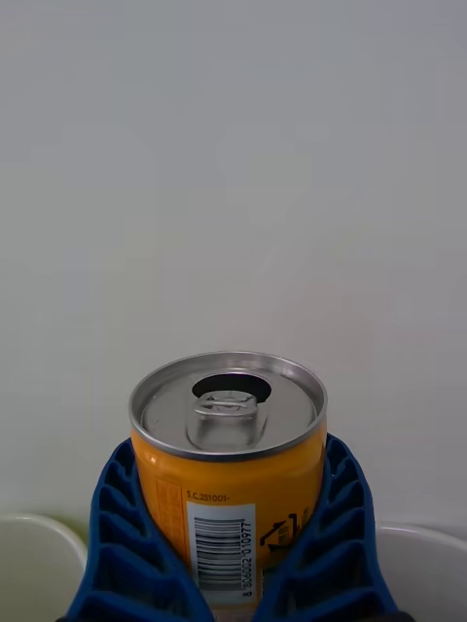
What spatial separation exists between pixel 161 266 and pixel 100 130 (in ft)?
0.21

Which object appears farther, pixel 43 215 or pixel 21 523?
pixel 21 523

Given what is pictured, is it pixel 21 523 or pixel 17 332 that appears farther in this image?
pixel 21 523

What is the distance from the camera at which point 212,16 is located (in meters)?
0.15

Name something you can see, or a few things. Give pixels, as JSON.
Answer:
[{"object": "can", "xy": [231, 457]}]

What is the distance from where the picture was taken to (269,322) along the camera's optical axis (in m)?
0.18

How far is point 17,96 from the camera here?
6.49 inches

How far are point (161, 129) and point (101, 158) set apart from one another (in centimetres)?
3.0

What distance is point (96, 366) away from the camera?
0.20 metres

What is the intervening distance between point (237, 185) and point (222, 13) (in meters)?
0.06

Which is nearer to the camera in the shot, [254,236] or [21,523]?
[254,236]

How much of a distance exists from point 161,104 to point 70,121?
4.1cm

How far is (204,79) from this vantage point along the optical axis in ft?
0.50

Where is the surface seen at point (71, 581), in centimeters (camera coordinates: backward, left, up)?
(-24.3, 10.3, -17.4)

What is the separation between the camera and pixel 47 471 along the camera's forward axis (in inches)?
9.05

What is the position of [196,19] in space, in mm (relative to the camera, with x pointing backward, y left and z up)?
(-148, 14, 115)

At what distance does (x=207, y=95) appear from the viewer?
155 millimetres

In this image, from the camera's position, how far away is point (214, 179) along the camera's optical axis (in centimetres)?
16.3
